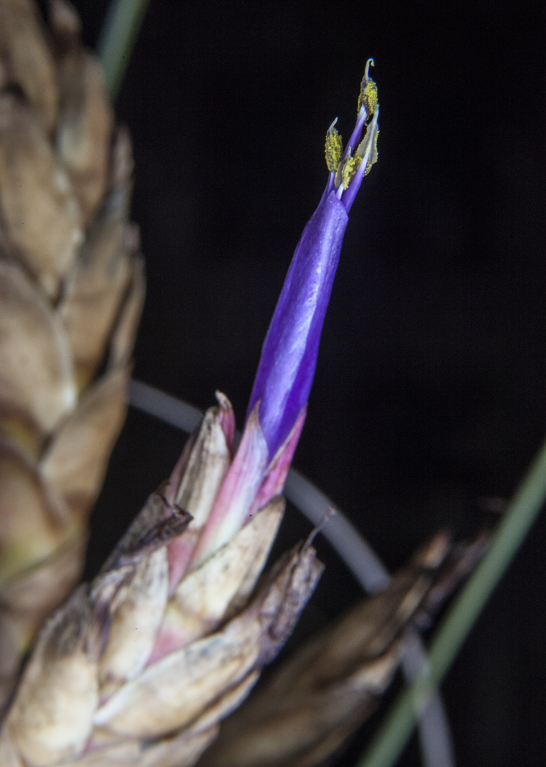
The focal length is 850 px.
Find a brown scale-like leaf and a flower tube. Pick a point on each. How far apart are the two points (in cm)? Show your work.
Brown scale-like leaf: at (98, 285), depth ≈ 8.5 cm
Flower tube: at (292, 335), depth ≈ 6.4 cm
Offset across the image ≈ 2.0 cm
Depth offset = 8.5 - 6.4 = 2.1 cm
Straight-line distance = √(offset across the image² + depth offset²) = √(2.0² + 2.1²) = 2.9 cm
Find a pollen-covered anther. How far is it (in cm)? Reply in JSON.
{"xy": [369, 143], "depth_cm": 6.6}
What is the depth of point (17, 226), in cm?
8.0
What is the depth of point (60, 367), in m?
0.08
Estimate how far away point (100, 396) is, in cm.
8.6
